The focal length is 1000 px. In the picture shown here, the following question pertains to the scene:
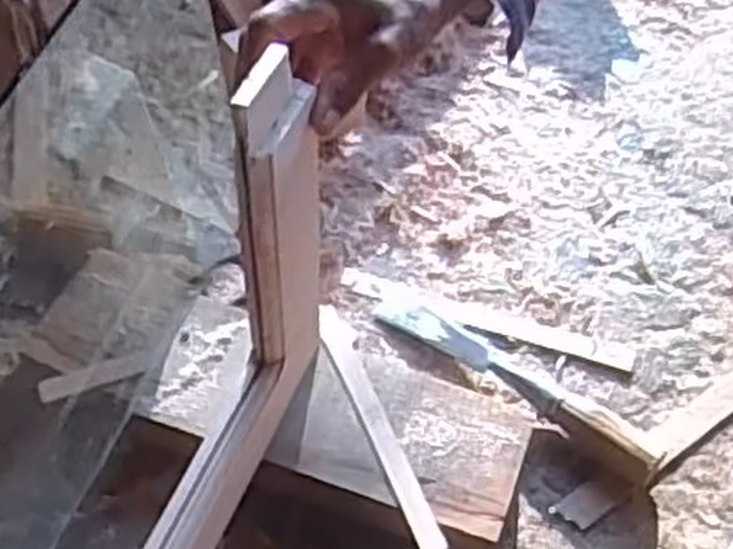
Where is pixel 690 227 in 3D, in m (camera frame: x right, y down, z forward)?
(0.318, -0.045, 0.974)

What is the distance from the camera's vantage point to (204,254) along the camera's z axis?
34.12 inches

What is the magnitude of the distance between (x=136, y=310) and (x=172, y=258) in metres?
0.057

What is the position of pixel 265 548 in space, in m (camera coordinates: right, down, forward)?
(-0.080, 0.219, 0.786)

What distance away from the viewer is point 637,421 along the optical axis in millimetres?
857

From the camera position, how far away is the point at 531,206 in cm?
97.8

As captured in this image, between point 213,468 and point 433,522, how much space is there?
6.80 inches

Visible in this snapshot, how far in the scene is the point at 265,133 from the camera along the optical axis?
573 millimetres

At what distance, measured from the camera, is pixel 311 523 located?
796 millimetres

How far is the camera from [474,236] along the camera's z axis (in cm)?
96.0

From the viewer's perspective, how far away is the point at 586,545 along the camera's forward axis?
79.4 centimetres

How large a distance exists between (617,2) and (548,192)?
28.8cm

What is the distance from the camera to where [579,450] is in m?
0.827

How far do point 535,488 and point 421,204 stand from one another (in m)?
0.302

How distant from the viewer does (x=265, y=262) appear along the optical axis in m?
0.647

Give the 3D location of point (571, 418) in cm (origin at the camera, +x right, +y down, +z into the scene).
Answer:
(17.4, 12.3, 83.0)
